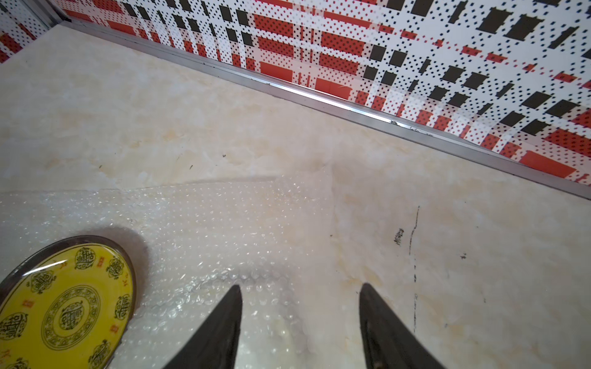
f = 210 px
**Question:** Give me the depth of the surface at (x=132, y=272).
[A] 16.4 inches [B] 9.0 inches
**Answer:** [B]

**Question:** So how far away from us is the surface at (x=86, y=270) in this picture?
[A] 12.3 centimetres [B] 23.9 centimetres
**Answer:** [B]

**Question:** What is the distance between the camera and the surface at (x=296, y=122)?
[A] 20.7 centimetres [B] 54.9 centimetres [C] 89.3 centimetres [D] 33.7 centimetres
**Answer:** [D]

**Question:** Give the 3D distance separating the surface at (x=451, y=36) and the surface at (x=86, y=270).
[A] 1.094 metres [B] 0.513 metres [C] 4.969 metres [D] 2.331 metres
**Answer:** [B]

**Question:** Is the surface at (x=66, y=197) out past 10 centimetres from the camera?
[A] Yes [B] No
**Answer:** [A]

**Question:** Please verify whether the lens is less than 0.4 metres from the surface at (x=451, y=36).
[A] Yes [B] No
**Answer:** [A]

